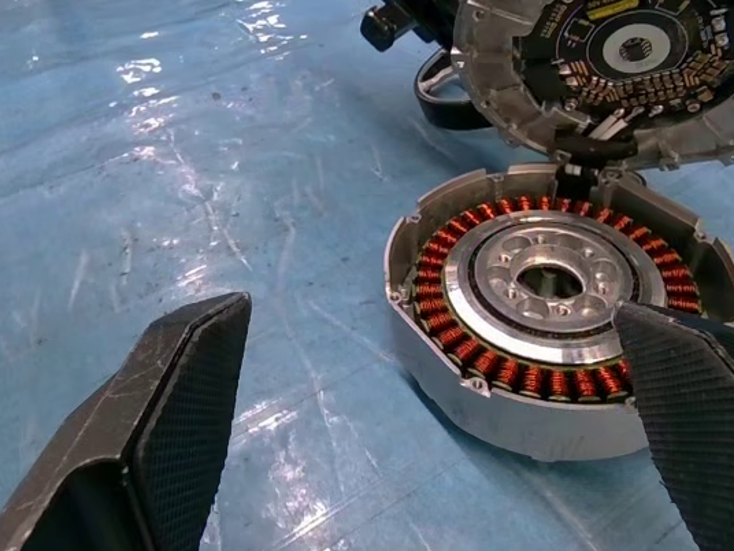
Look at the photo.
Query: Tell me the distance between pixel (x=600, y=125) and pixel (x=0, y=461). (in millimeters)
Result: Around 206 mm.
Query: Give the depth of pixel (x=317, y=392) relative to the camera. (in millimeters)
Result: Looks like 169 mm.
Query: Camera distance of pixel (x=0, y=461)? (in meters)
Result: Maybe 0.164 m.
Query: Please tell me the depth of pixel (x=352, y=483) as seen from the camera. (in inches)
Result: 5.8 in, roughly.
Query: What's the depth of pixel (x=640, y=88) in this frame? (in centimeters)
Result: Maybe 14.6 cm.
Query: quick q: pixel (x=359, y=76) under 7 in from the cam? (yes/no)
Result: No
